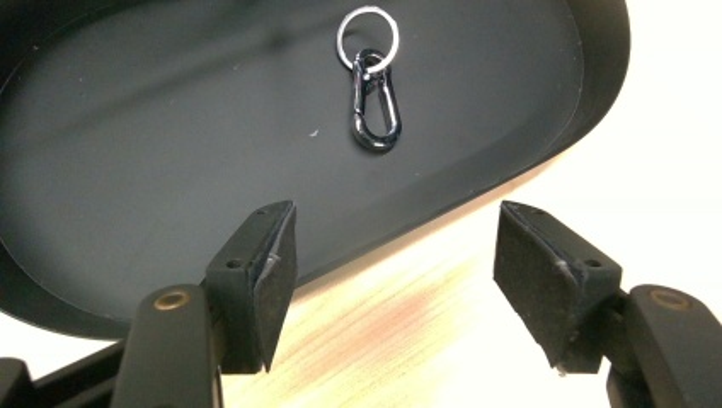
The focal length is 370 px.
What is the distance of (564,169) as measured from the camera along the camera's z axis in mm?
189

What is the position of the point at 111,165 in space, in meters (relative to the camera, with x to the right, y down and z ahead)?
(-0.106, -0.016, 0.156)

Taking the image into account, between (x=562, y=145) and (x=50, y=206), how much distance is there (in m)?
0.23

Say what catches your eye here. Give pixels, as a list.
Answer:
- silver key ring [368, 11]

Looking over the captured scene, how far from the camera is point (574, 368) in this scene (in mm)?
74

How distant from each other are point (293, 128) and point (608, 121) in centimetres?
16.7

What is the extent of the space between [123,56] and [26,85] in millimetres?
40

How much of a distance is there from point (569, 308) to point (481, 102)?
0.14 meters

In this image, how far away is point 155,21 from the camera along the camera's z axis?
169mm

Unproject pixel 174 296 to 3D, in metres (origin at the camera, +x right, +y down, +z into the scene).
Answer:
(-0.034, 0.017, 0.067)

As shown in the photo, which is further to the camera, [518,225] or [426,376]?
[426,376]

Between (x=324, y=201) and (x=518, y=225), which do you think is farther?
(x=324, y=201)

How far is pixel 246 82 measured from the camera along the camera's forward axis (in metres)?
0.17

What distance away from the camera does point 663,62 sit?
211mm

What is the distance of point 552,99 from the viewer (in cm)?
19.3

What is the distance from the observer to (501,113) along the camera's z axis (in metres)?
0.19

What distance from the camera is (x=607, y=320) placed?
0.226 ft
